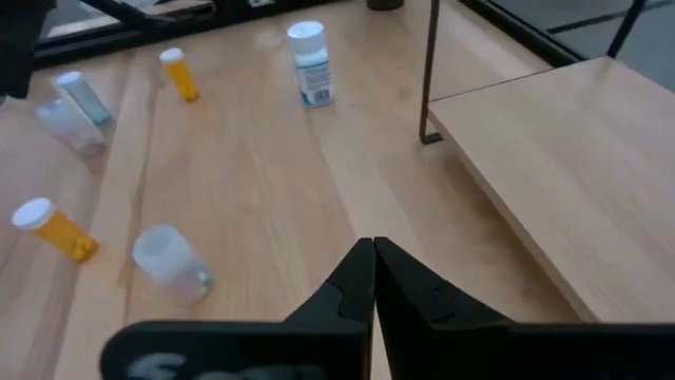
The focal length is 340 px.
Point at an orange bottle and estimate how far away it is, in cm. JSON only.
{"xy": [38, 217], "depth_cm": 25.2}
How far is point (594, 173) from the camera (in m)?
0.244
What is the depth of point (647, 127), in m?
0.267
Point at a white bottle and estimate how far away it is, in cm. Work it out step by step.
Location: (306, 32)
Opposite edges: (296, 66), (328, 60)
Apparent size = √((328 - 296)² + (66 - 60)²) = 33 px
True size ≈ 3.5 cm
Depth = focal length × true size / apparent size = 340 × 3.5 / 33 = 36.1 cm
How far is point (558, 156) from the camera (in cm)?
25.8
